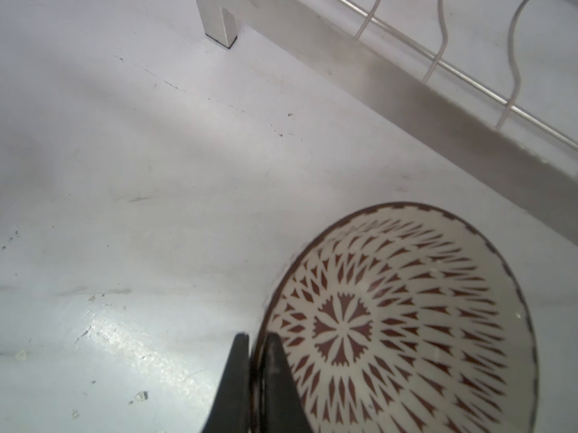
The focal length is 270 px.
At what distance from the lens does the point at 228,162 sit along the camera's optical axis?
16.3cm

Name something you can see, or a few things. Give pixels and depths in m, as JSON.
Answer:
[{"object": "lattice bowl", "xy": [399, 333], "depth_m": 0.147}]

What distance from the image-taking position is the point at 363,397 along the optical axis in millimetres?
142

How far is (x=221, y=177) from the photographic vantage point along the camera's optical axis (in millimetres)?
162

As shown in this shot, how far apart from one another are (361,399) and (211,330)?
8.3 centimetres

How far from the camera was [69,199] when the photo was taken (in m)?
0.15

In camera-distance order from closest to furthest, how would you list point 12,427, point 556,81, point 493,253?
point 493,253 → point 12,427 → point 556,81

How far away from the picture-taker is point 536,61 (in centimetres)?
18.3

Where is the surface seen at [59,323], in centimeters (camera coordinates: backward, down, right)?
(-14.8, 6.0, -13.7)

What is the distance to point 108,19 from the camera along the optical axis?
0.16 m

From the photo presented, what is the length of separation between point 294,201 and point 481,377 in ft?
0.36

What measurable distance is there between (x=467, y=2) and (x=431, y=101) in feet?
0.43

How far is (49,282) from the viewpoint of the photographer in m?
0.15

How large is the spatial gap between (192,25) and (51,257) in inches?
6.56

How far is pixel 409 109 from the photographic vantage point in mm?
117

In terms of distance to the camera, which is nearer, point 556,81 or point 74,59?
point 74,59

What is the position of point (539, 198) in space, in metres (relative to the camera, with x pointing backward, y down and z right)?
(-0.122, -0.007, 0.099)

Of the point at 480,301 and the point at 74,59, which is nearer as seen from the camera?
the point at 480,301
